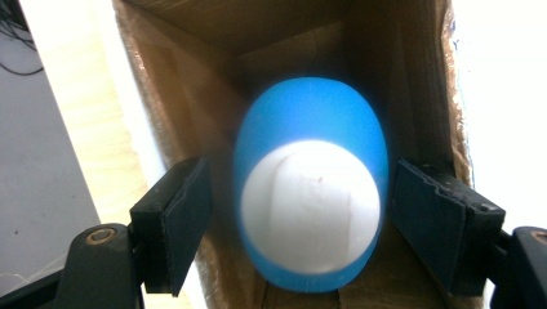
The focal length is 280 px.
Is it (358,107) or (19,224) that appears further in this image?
(19,224)

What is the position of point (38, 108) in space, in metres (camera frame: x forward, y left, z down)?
(1.030, 0.875, -0.172)

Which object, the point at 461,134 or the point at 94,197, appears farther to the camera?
the point at 94,197

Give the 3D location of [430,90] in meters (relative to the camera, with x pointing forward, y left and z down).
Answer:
(0.094, -0.053, -0.022)

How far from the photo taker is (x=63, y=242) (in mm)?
1116

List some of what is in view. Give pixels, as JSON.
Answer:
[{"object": "blue cup", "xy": [312, 187]}]

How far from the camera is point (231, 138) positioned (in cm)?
16.8

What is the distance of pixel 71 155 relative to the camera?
104.0cm

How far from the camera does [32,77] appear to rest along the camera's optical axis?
1.011 meters

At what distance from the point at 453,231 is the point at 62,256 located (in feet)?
4.754

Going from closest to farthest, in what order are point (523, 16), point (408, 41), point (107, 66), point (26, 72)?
point (408, 41), point (523, 16), point (107, 66), point (26, 72)

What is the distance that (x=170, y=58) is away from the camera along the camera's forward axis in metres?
0.113

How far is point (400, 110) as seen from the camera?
0.125 metres

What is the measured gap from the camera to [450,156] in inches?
3.27

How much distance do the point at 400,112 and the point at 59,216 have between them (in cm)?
135.1

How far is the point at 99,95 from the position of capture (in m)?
0.289

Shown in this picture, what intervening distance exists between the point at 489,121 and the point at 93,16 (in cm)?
37.5

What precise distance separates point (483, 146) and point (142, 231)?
271 mm
